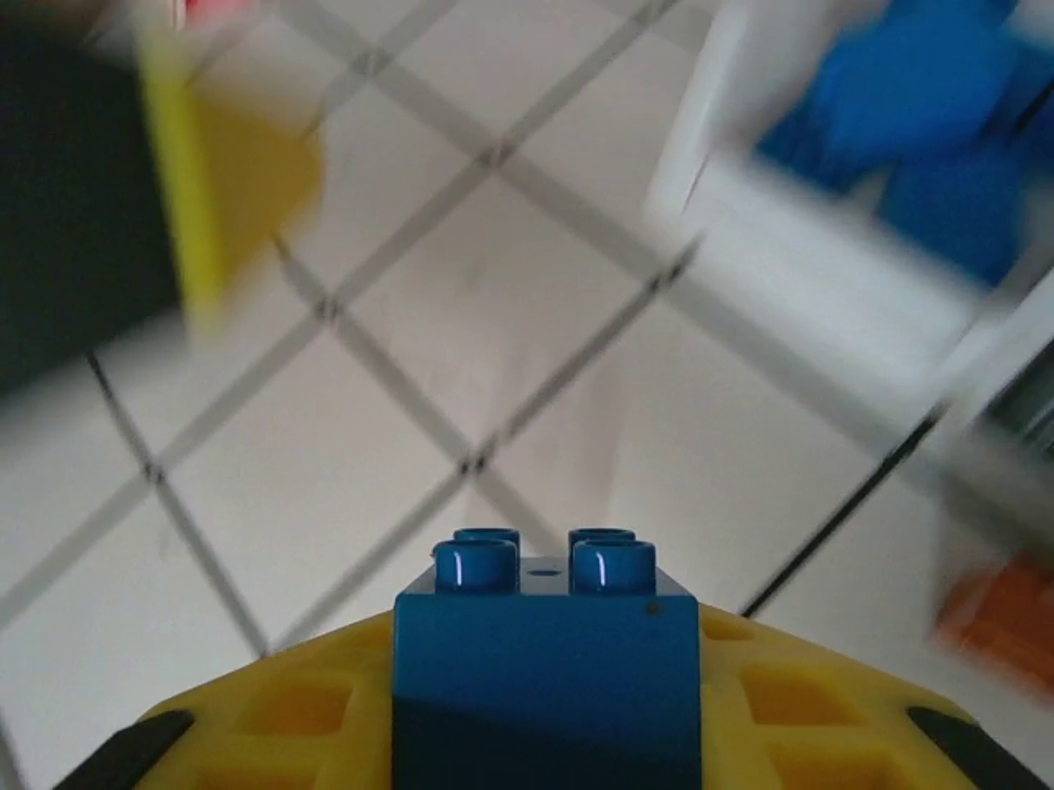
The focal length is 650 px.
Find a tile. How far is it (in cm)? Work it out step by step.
Pixel: (499, 292)
Edges: (412, 378), (565, 231)
Span in the image = √((565 − 412)² + (378 − 231)²) = 212 px
Actual span ≈ 8.6 cm
Distance = focal length × actual span ÷ span in the image = 650 × 8.6 ÷ 212 = 26.4 cm
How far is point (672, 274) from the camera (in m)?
0.245
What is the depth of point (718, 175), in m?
0.202
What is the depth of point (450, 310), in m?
0.264
